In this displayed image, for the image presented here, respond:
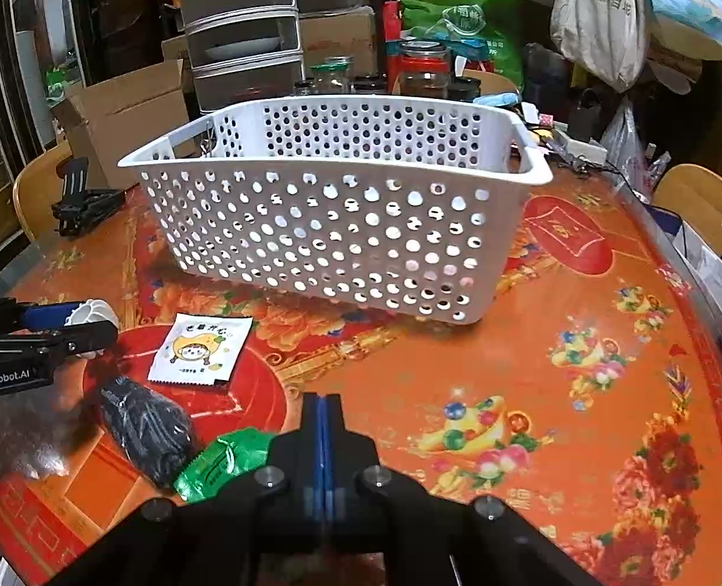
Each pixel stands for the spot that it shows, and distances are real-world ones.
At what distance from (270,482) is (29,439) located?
0.835ft

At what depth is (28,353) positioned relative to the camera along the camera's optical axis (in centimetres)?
11.9

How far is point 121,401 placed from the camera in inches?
6.19

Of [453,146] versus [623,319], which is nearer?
[623,319]

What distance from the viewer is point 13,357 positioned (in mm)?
110

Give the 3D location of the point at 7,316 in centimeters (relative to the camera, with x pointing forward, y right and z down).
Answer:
(15.7, -24.1, 1.3)

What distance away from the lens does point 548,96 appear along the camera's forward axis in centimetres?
92.2

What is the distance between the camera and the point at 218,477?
0.146m

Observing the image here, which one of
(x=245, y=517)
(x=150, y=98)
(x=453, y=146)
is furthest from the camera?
(x=150, y=98)

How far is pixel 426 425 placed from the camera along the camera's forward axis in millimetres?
199

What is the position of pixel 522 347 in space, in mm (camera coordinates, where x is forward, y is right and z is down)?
(242, 118, 38)

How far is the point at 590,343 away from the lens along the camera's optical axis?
9.51 inches

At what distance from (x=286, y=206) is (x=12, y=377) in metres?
0.181

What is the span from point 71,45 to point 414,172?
1931 millimetres

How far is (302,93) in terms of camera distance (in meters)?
0.604

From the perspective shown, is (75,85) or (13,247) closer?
(13,247)

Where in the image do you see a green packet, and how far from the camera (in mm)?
(222, 461), 153 mm

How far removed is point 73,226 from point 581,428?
612 millimetres
